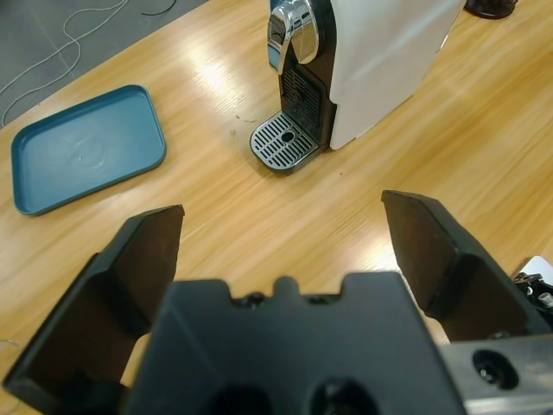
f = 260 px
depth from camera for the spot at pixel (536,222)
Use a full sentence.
From the viewpoint of this photo, the spot at pixel (536,222) is 13.1 inches away.

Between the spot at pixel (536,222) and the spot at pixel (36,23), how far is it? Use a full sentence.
The estimated distance from the spot at pixel (536,222) to the spot at pixel (36,23) is 112.8 inches.

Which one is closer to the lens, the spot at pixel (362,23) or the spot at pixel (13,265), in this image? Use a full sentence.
From the camera's viewpoint, the closer of the spot at pixel (362,23) and the spot at pixel (13,265) is the spot at pixel (362,23).

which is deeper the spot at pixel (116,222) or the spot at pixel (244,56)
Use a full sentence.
Between the spot at pixel (116,222) and the spot at pixel (244,56), the more distant from the lens is the spot at pixel (244,56).

